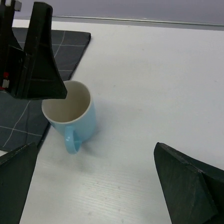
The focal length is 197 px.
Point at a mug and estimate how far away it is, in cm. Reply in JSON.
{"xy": [71, 112], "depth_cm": 36.1}
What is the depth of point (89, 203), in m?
0.32
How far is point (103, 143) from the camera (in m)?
0.37
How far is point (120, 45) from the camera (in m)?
0.50
